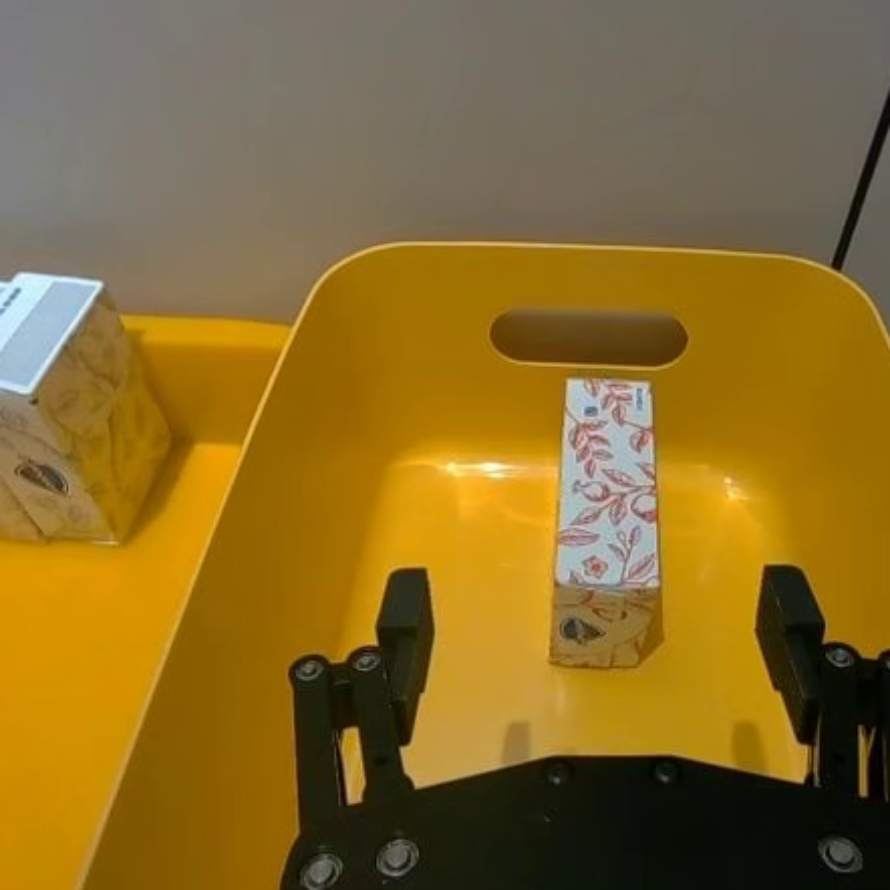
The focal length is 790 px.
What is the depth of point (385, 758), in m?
0.132
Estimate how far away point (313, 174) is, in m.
0.293
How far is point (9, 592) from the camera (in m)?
0.330
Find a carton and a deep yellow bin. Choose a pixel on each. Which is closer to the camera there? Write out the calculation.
Carton: at (609, 500), depth: about 28.8 cm
Deep yellow bin: at (403, 446), depth: about 36.9 cm
Compare the depths: 28.8 < 36.9
Closer to the camera: carton
